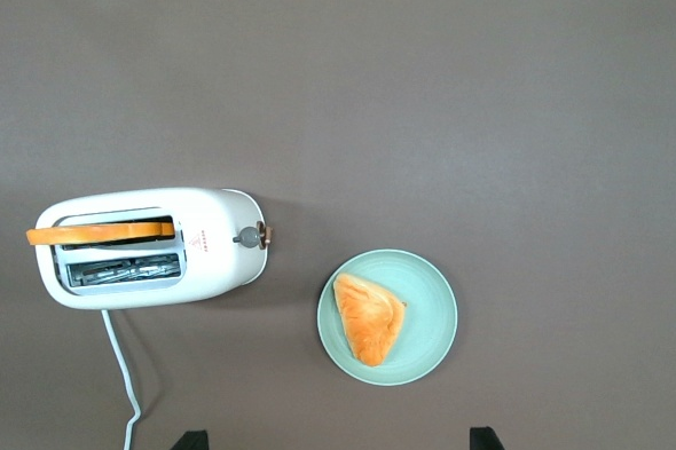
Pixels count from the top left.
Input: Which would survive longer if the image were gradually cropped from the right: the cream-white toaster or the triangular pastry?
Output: The cream-white toaster
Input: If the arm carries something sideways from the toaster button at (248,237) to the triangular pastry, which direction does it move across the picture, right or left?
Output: Right
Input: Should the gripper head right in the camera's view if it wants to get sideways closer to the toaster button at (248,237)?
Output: No
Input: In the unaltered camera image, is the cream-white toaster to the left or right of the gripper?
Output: Left
